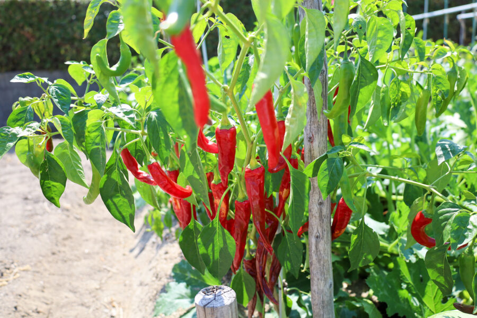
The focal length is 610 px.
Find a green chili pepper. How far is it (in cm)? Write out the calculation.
Position in the image: (342, 90)
Edges: (335, 117), (350, 61)
Size in pixels = sqrt((350 - 335)**2 + (117 - 61)**2) = 58 px
Actual size ~ 9.4 cm
Distance = focal length * actual size / size in pixels = 610 * 9.4 / 58 = 98.9 cm
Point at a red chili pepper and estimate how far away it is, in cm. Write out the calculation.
Position in the image: (193, 73)
Edges: (185, 25), (205, 123)
Size in pixels = sqrt((205 - 185)**2 + (123 - 25)**2) = 100 px
Actual size ~ 9.0 cm
Distance = focal length * actual size / size in pixels = 610 * 9.0 / 100 = 54.9 cm
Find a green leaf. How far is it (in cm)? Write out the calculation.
Position in the image: (271, 58)
Edges: (254, 104), (281, 22)
Size in pixels = sqrt((281 - 254)**2 + (104 - 22)**2) = 86 px
Actual size ~ 9.0 cm
Distance = focal length * actual size / size in pixels = 610 * 9.0 / 86 = 63.8 cm
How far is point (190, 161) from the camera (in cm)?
98.0
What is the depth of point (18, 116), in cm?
105.2
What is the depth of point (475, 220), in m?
0.97
